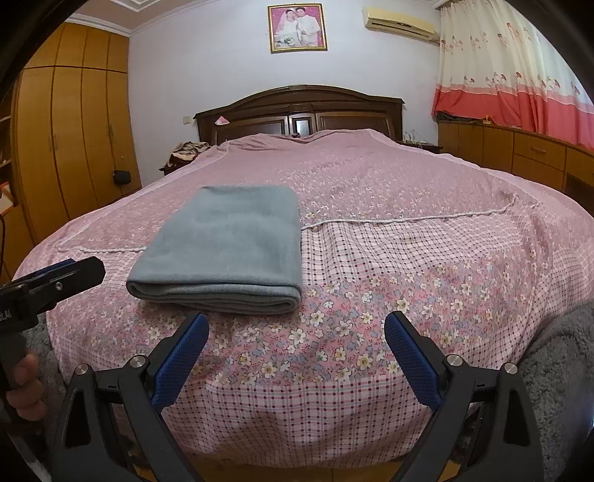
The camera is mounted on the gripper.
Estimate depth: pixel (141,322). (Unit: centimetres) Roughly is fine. 16
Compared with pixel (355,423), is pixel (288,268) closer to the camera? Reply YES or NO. NO
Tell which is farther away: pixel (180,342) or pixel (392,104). pixel (392,104)
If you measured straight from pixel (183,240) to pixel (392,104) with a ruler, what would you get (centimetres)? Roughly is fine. 297
